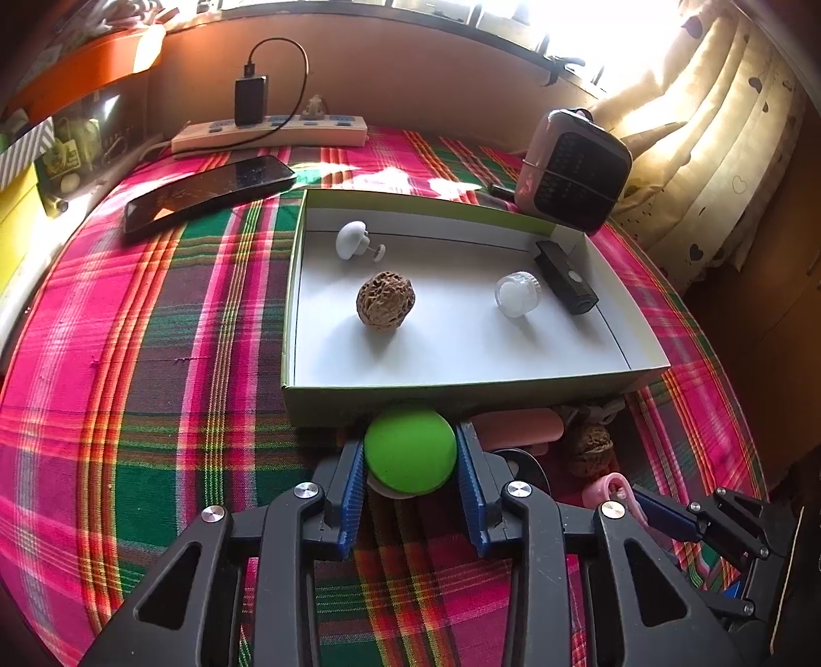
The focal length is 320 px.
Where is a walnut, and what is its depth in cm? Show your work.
Location: (386, 299)
Opposite edges: (371, 327), (398, 274)
Span in pixels = √((398 − 371)² + (327 − 274)²) = 59 px
True span ≈ 3.0 cm
Depth = focal length × true span / span in pixels = 320 × 3.0 / 59 = 16.3 cm
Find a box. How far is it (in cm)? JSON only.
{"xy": [457, 357], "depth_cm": 17.1}
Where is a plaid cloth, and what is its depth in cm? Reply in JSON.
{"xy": [141, 404], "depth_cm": 11.2}
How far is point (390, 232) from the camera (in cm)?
22.0
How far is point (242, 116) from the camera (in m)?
0.269
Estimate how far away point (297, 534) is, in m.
0.061
